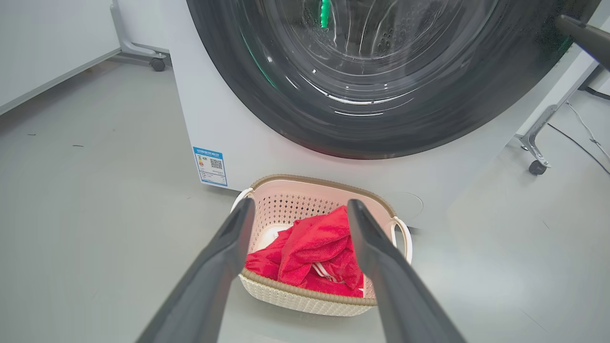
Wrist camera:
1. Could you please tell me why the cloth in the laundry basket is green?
The cloth in the basket is actually red, not green.
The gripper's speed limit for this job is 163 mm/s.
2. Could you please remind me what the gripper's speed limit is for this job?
The gripper's speed limit for this job is 163 mm/s.
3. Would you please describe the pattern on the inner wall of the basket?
The inner wall of the basket has a pattern of small holes.
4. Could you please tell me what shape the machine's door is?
The machine's door is round.
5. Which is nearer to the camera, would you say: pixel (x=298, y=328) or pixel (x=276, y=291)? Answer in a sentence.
I'd say pixel (x=276, y=291).
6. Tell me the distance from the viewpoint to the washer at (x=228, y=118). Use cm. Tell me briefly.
40.8 cm from the camera.
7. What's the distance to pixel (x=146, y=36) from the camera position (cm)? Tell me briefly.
Somewhere near 93.2 cm.
